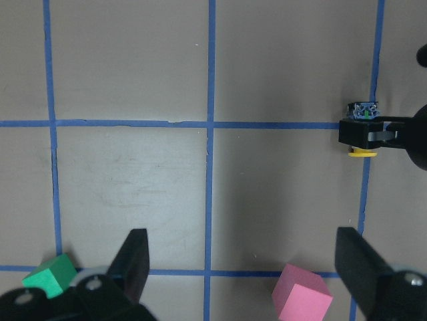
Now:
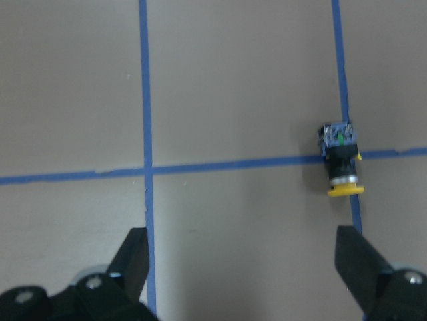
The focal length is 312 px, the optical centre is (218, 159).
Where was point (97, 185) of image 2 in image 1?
[169, 132]
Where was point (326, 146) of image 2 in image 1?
[354, 118]
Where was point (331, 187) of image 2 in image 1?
[352, 149]
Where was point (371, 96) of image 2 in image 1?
[397, 78]
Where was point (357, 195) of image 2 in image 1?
[370, 158]
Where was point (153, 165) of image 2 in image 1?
[214, 120]
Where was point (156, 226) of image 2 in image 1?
[214, 166]
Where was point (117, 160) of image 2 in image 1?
[185, 113]
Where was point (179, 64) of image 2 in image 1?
[242, 35]
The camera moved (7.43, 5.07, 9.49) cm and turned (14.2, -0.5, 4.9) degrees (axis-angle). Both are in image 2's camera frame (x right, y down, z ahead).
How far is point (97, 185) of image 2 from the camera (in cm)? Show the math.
Same point in image 1: (169, 132)
Lens distortion: small
Corrected for the turn = (169, 132) rotated by (-14.2, 0.5, -4.9) degrees = (172, 214)
Disparity in x = 172 − 97 = 75 px
Pixels from centre = 172 − 218 = -46 px
Depth = (focal length × move right − pixels from centre × move ahead) ÷ disparity = (312 × 7.43 − (-46) × 9.49) ÷ 75 = (2318.16 − (-436.54)) ÷ 75 = 2754.7 ÷ 75 = 36.7 cm
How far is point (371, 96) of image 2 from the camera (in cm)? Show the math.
Same point in image 1: (397, 78)
Lens distortion: small
Corrected for the turn = (397, 78) rotated by (-14.2, 0.5, -4.9) degrees = (390, 142)
Disparity in y = 142 − 96 = 46 px
Pixels from centre = 142 − 159 = -17 px
Depth = (focal length × move down − pixels from centre × move ahead) ÷ disparity = (312 × 5.07 − (-17) × 9.49) ÷ 46 = (1581.84 − (-161.33)) ÷ 46 = 1743.17 ÷ 46 = 37.9 cm
